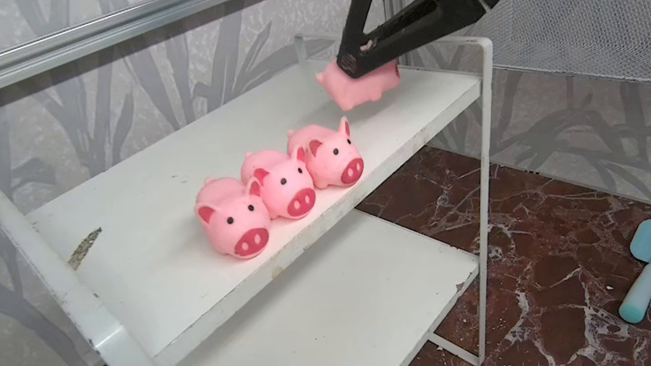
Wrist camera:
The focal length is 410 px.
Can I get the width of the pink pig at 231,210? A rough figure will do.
3 cm
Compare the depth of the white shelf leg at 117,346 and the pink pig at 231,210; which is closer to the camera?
the white shelf leg
